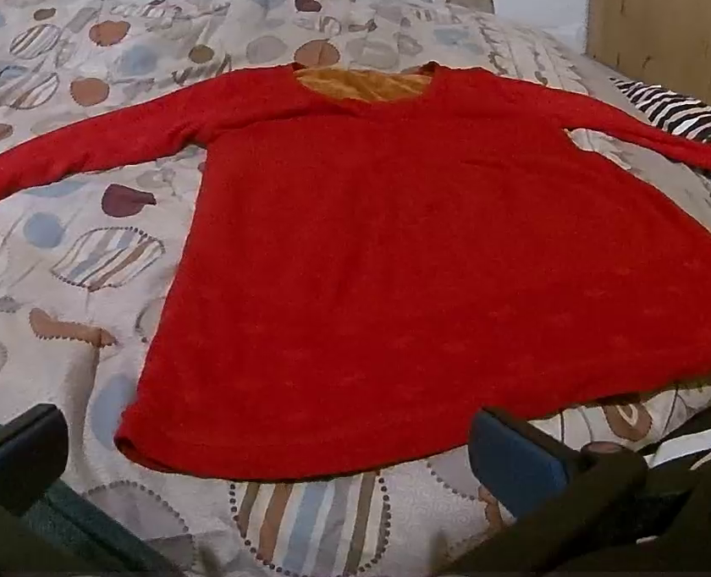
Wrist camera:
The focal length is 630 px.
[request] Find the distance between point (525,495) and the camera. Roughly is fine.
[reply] 12 cm.
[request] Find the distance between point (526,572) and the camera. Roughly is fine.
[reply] 7 cm.
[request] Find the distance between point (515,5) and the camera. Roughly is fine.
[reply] 162 cm.
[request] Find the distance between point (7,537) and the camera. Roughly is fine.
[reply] 7 cm.
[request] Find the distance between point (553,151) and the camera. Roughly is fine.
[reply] 55 cm.
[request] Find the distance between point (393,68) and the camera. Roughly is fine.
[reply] 78 cm.
